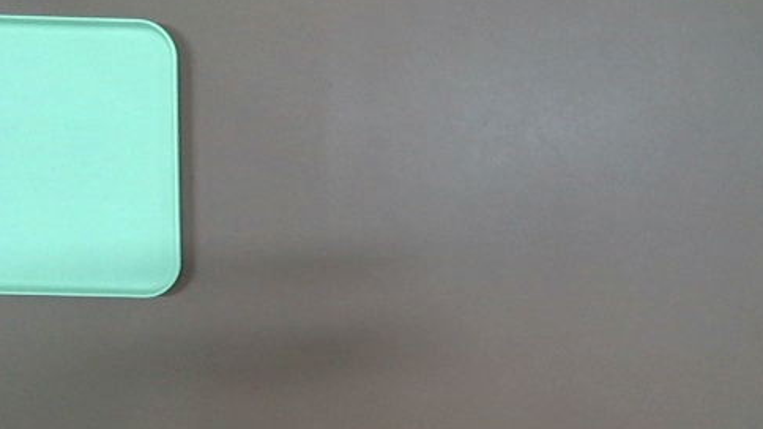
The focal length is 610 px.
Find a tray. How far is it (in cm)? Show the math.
Pixel: (51, 112)
Edges: (51, 18), (51, 294)
Span in the image = 294 − 18 = 276 px
Physical span ≈ 26.6 cm
Distance = focal length × physical span ÷ span in the image = 610 × 26.6 ÷ 276 = 58.8 cm
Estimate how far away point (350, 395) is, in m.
0.622
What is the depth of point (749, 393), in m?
0.626
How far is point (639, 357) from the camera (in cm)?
62.1
